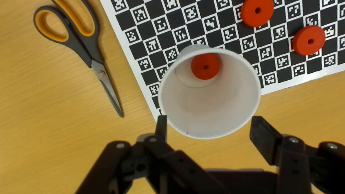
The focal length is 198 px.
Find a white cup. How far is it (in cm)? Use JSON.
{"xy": [213, 107], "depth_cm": 22.6}
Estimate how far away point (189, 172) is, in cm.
8.6
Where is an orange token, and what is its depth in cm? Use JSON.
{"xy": [199, 70], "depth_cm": 26.0}
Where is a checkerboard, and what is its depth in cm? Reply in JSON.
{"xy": [140, 49], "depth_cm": 26.4}
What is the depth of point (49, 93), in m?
0.31
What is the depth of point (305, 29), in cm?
24.5
